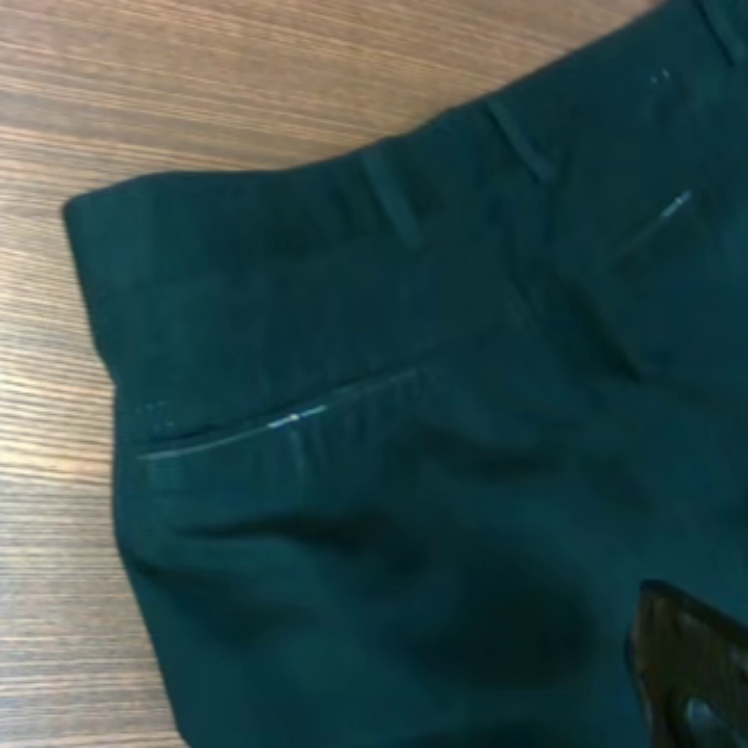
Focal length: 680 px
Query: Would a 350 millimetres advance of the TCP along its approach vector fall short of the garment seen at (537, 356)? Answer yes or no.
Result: no
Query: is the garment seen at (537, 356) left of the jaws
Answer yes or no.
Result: no
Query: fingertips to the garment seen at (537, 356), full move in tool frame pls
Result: 107 millimetres to the right, then 58 millimetres down, then 215 millimetres forward
